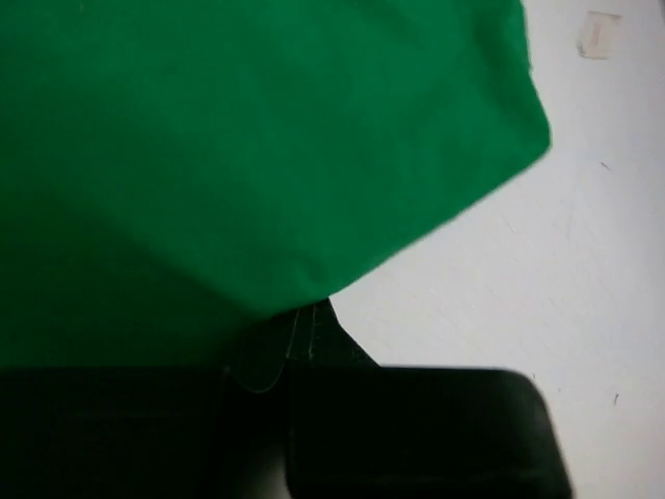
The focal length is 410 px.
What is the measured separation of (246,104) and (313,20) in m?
0.032

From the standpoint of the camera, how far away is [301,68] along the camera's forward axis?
12.3cm

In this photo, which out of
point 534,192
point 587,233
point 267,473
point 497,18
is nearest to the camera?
point 267,473

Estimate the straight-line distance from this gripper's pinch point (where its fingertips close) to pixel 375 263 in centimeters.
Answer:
3.2

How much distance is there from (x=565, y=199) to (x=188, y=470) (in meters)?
0.237

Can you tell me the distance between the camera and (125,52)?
100mm

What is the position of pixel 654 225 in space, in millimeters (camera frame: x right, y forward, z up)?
(223, 273, 19)

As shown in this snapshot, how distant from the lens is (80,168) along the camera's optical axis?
10.3cm

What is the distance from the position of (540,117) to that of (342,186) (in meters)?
0.107

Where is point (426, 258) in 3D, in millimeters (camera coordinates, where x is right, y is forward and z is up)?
(45, 178, -2)

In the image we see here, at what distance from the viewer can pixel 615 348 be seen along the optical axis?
29.0 centimetres

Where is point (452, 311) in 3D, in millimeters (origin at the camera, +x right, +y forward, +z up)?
(61, 196, -28)

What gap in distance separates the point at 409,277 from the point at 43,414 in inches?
6.16

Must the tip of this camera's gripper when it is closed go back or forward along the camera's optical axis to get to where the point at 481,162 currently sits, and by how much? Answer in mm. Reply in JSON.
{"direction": "forward", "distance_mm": 25}

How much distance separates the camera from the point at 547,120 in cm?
18.7

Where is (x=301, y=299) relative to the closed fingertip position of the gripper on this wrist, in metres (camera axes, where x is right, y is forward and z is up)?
(-0.002, -0.019, 0.002)

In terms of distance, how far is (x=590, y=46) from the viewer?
0.646 ft

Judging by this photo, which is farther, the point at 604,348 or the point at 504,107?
the point at 604,348

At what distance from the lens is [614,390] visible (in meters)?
0.306

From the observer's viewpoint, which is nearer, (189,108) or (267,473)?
(267,473)

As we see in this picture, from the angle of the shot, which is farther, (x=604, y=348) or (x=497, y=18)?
(x=604, y=348)

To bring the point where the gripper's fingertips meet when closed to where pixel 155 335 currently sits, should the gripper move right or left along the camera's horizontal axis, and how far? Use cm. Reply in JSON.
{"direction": "left", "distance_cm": 4.6}

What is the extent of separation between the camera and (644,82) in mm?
227

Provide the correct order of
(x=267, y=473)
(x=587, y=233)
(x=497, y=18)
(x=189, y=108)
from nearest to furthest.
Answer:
(x=267, y=473), (x=189, y=108), (x=497, y=18), (x=587, y=233)

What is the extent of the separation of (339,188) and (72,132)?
0.080 metres

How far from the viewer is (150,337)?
0.401ft
